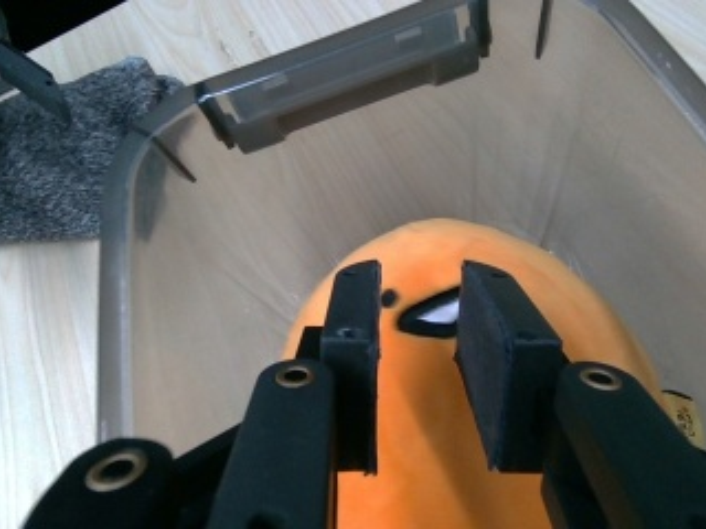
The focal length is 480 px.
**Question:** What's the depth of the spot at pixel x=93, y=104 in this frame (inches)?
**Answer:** 12.5 inches.

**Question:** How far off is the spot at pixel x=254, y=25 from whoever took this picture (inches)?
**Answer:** 14.6 inches.

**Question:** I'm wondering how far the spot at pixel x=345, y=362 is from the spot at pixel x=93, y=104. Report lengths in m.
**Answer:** 0.317 meters.

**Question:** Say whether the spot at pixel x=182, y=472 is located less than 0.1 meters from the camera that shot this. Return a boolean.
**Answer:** True

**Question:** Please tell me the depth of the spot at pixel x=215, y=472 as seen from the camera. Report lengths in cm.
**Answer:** 6.6 centimeters.

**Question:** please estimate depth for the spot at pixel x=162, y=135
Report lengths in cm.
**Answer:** 15.4 centimeters.

